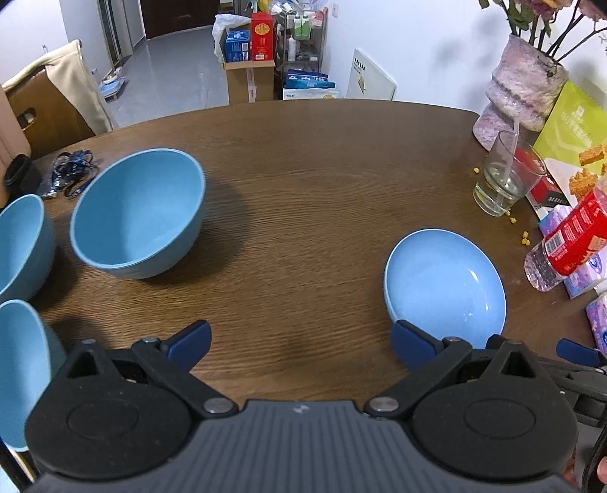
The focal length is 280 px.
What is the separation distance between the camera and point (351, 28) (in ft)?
3.50

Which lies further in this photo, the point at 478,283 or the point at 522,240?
the point at 522,240

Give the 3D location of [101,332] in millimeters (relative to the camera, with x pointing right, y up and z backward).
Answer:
(-207, -82, -232)

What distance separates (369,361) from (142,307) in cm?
22.7

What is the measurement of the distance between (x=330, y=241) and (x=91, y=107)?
62.1 centimetres

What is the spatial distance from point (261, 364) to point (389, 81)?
3.468 ft

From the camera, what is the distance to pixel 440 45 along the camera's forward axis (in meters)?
0.58

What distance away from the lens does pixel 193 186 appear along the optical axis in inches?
10.52

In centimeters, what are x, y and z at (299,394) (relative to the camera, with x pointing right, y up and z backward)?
(-0.3, -12.1, -22.3)

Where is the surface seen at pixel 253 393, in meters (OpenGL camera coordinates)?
(-0.042, -0.120, -0.221)

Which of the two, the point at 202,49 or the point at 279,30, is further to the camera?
the point at 202,49

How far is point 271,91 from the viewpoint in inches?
63.68

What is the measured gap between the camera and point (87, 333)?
0.23 m

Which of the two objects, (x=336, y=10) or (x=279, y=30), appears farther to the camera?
(x=279, y=30)

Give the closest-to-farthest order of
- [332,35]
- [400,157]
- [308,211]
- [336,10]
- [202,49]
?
[308,211], [400,157], [336,10], [332,35], [202,49]

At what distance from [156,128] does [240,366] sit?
40.8 cm

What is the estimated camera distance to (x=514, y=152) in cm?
30.1

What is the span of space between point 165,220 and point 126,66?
3.57m

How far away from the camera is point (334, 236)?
310 millimetres

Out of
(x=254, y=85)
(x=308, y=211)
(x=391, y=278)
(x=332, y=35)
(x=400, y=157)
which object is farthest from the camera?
(x=254, y=85)

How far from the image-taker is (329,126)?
1.382 ft

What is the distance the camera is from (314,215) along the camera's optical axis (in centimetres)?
32.4

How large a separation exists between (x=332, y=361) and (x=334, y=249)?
11.8 cm
